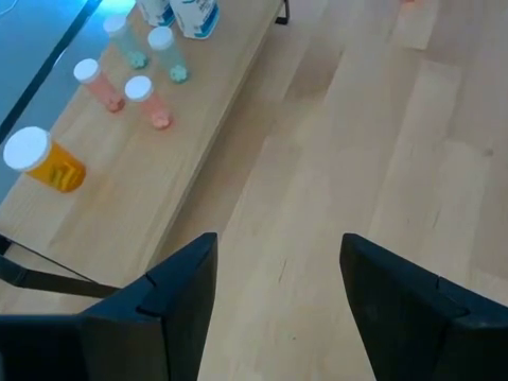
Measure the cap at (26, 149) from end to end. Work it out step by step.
Actual size ~ 4.5 cm
Endpoints: (13, 169), (40, 128)
Size in pixels = sqrt((40 - 13)**2 + (169 - 128)**2) = 49 px
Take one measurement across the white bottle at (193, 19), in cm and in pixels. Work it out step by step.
Actual size ~ 4.9 cm
Endpoints: (177, 19), (217, 19)
Size in pixels = 217 - 177 = 40 px
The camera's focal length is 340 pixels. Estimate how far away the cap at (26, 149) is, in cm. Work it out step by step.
Depth = focal length * actual size / size in pixels = 340 * 4.5 / 49 = 31.2 cm
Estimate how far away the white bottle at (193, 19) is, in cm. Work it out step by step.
Depth = focal length * actual size / size in pixels = 340 * 4.9 / 40 = 41.7 cm
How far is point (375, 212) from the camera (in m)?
0.352
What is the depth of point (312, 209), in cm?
36.5
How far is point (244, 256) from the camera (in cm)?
35.9
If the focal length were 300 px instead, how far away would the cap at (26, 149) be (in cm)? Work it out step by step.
Depth = focal length * actual size / size in pixels = 300 * 4.5 / 49 = 27.6 cm
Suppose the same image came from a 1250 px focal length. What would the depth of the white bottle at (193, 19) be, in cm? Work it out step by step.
Depth = focal length * actual size / size in pixels = 1250 * 4.9 / 40 = 153.1 cm
